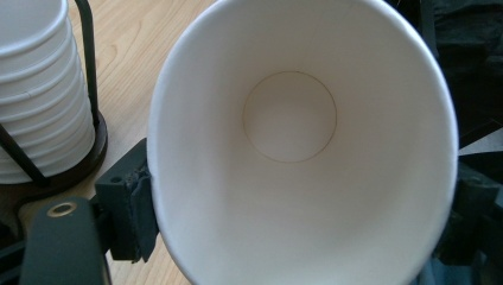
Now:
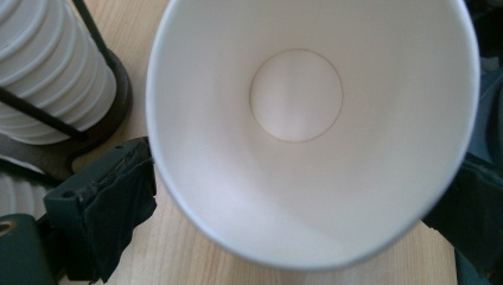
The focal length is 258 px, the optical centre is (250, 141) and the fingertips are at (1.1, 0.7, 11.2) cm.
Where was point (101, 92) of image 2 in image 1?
[81, 143]
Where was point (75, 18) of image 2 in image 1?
[80, 68]
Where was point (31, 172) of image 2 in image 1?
out of view
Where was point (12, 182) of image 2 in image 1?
out of view
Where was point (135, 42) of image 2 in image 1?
[122, 107]
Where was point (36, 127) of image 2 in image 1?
[2, 165]
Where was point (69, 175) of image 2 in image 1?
[14, 219]
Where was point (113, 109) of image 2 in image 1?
[84, 162]
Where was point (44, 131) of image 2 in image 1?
[8, 170]
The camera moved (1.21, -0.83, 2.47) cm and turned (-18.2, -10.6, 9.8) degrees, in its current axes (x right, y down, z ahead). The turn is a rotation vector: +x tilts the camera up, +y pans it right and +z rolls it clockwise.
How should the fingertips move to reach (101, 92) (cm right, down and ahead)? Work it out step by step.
Match in image 1: (81, 143)
Lens distortion: small
Without the rotation = (81, 143) rotated by (18.2, 10.6, -9.8) degrees = (134, 86)
Parallax in x = 134 − 101 = 33 px
Pixels from centre = 134 − 250 = -116 px
Depth = (focal length × move right − pixels from centre × move ahead) ÷ parallax = (258 × 1.21 − (-116) × 2.47) ÷ 33 = (312.18 − (-286.52)) ÷ 33 = 598.7 ÷ 33 = 18.1 cm
Right of the camera ≈ -10.5 cm
Down from the camera ≈ -3.6 cm
Offset = (right, down, depth) − fingertips = (-10.5, -3.6, 18.1) − (1.1, 0.7, 11.2) = (-11.6, -4.3, 6.9) cm
Would closing now pinch that exact spot? no
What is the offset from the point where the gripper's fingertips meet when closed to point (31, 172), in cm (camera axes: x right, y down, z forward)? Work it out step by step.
Match in image 1: out of view, so can't triangulate
Estimated depth ≈ 14.7 cm
Right of the camera = (x − centre x) × depth ÷ focal length = (31 − 250) × 14.7 ÷ 258 = -12.5 cm
Down from the camera = (y − centre y) × depth ÷ focal length = (172 − 141) × 14.7 ÷ 258 = 1.8 cm
Offset = (right, down, depth) − fingertips = (-12.5, 1.8, 14.7) − (1.1, 0.7, 11.2) = (-13.6, 1.1, 3.5) cm
Would closing now pinch that exact spot? no
